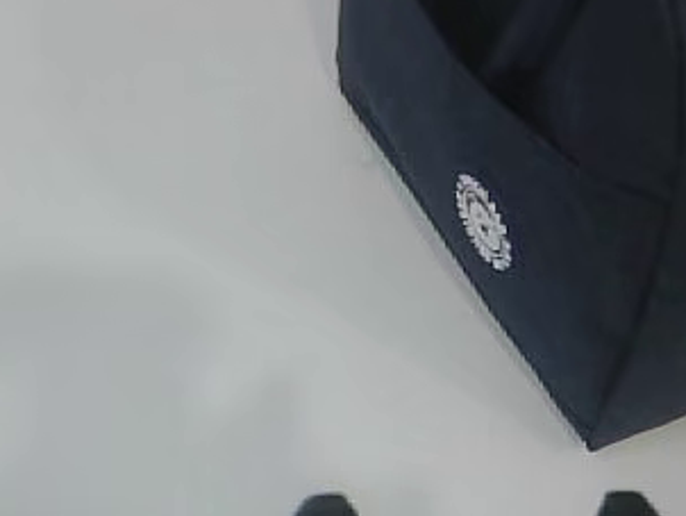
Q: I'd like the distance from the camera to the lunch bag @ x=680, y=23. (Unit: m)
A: The lunch bag @ x=680, y=23 sits about 0.26 meters away.
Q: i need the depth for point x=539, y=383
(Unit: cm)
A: Roughly 41 centimeters from the viewpoint.
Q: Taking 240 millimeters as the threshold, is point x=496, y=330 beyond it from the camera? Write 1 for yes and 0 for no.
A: 1
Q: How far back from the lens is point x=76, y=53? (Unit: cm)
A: Its depth is about 52 centimeters.
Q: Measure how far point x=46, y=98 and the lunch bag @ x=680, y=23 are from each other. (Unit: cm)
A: It's about 32 centimeters.
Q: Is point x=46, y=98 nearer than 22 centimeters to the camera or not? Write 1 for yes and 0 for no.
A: 0
